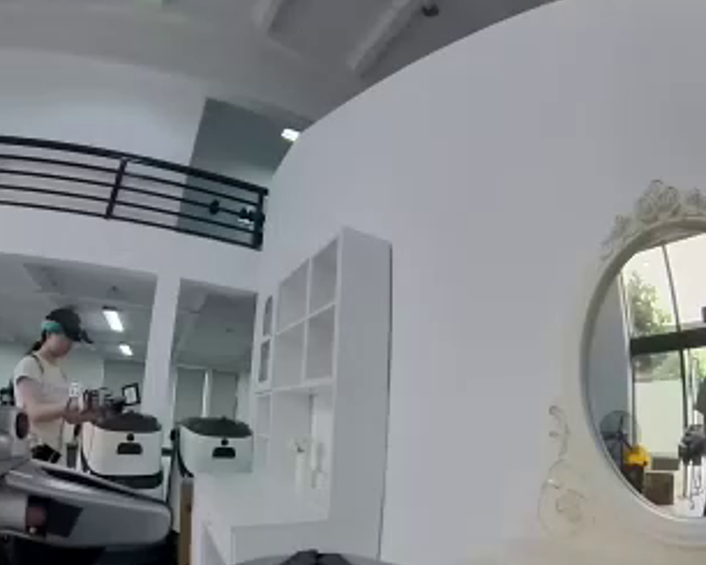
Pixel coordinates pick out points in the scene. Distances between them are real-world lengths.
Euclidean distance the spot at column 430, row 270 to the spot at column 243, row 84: 2.96m
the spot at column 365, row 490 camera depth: 1.05m
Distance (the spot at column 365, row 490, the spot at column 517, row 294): 0.80m
